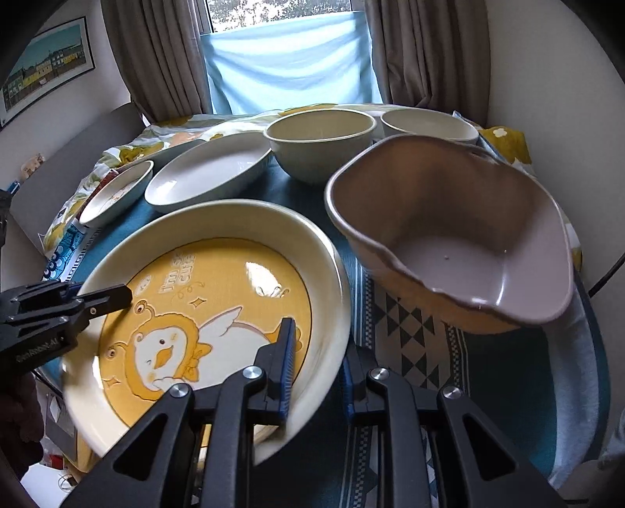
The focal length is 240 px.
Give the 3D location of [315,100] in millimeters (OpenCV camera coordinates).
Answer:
(13, -1018, 1210)

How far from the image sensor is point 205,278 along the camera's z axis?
0.517ft

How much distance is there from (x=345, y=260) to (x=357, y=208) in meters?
0.042

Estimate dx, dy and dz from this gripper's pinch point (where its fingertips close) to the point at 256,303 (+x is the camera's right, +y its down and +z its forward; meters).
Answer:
(-0.035, -0.015, 0.012)

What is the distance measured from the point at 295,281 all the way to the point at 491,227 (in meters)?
0.165

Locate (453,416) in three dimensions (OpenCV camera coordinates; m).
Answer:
(0.043, 0.046, 0.053)

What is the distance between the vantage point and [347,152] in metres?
0.193

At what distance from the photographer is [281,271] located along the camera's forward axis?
153 mm

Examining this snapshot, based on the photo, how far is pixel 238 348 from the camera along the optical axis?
0.409ft

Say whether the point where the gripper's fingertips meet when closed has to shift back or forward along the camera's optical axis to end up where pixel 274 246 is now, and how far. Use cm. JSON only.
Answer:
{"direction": "forward", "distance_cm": 3.6}

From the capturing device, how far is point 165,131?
3.480ft

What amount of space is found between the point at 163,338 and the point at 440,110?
1.485 meters

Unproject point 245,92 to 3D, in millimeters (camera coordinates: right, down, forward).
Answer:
(-435, -1115, 1190)

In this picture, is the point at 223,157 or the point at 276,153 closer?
the point at 276,153

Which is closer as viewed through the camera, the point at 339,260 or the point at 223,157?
the point at 339,260

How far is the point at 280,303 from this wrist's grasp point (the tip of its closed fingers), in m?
0.027

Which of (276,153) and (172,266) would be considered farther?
(276,153)

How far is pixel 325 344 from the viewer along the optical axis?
0.102 meters

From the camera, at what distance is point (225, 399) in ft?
0.207

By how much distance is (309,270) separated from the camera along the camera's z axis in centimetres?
14.2

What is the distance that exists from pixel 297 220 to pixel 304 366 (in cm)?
8.7

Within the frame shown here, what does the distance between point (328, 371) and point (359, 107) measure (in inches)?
41.33

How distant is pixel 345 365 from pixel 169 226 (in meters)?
0.173

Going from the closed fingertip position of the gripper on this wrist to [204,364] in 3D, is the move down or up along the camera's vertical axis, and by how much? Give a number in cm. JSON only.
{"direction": "down", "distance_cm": 1.9}

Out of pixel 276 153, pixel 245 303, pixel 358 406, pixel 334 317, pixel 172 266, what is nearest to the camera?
pixel 358 406

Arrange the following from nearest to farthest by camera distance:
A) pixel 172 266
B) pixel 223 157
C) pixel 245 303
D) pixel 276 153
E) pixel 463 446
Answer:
pixel 463 446 → pixel 245 303 → pixel 172 266 → pixel 276 153 → pixel 223 157

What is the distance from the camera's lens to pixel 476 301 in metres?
0.078
